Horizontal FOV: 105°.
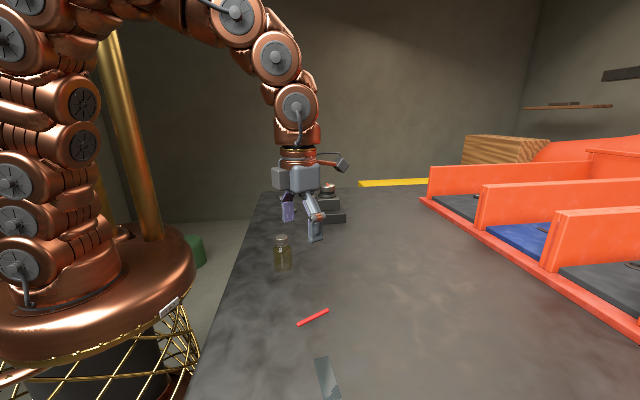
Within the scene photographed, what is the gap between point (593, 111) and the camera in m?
2.192

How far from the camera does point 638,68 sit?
154.1 cm

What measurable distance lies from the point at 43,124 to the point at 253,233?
0.629m

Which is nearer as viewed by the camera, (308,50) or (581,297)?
(581,297)

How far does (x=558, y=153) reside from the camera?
180.8 centimetres

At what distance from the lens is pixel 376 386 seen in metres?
0.399

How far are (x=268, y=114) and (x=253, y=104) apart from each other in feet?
0.579

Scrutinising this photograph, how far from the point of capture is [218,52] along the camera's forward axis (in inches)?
94.44

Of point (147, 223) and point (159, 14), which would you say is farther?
point (147, 223)

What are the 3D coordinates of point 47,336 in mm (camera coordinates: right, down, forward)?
(-451, 226, 412)

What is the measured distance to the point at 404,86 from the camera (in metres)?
2.693

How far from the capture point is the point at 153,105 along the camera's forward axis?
8.128ft

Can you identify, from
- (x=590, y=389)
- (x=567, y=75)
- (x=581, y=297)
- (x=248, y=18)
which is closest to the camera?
(x=248, y=18)

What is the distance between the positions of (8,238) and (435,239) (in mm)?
1017

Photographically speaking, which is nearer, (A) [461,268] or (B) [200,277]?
(A) [461,268]

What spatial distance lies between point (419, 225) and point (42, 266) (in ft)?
3.351

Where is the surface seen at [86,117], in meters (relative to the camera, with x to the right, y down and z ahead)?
(-0.393, -0.139, 0.419)

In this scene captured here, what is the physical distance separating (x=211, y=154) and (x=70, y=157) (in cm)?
243.6

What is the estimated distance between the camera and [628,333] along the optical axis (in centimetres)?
47.4

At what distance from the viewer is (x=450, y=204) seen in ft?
3.528

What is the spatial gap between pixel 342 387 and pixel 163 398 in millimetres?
855

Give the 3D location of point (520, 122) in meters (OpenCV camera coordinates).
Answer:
(2.331, -0.901, 2.892)

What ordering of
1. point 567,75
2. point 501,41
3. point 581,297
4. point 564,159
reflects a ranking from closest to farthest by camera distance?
point 581,297, point 564,159, point 567,75, point 501,41
